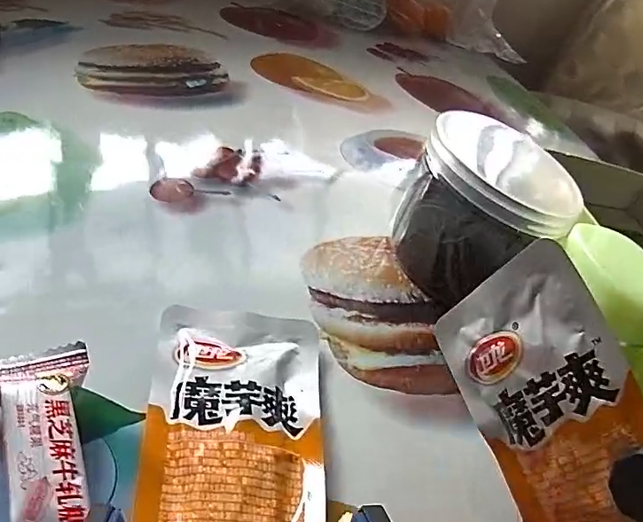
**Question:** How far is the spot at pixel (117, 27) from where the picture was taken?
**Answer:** 357 millimeters

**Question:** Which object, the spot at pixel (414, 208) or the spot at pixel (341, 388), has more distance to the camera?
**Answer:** the spot at pixel (414, 208)

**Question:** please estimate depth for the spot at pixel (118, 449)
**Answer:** 140 millimeters

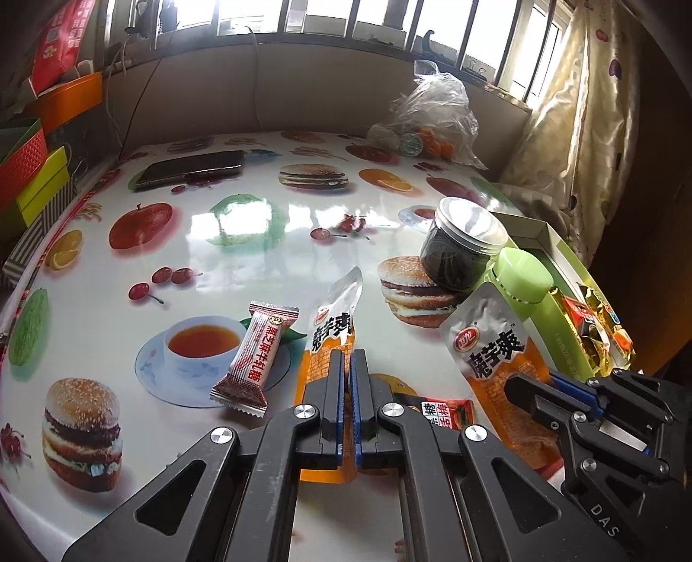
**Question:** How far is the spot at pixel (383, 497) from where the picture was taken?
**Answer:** 115 millimeters

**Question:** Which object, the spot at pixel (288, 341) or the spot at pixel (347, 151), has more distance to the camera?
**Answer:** the spot at pixel (347, 151)

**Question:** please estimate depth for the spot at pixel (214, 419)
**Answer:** 129 millimeters

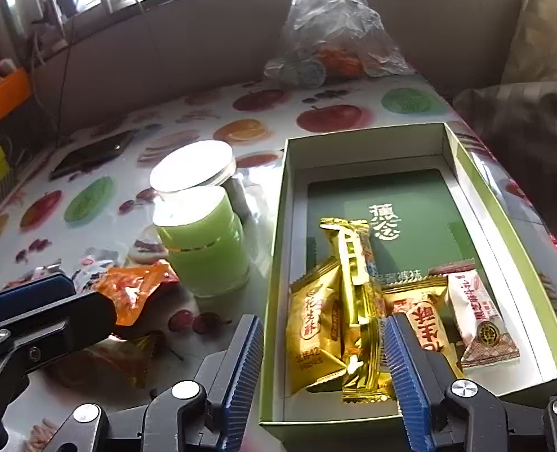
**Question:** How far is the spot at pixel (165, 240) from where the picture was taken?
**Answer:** 214 millimeters

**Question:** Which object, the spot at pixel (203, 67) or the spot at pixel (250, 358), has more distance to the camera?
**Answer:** the spot at pixel (203, 67)

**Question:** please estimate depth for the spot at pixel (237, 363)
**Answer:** 92 millimeters

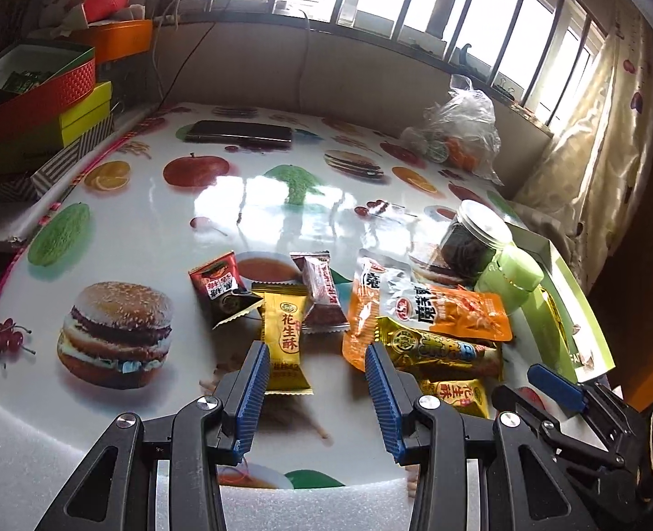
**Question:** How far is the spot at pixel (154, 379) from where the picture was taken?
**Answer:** 139 millimeters

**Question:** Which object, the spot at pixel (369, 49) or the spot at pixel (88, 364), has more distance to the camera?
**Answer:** the spot at pixel (369, 49)

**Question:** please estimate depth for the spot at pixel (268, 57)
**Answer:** 467 millimeters

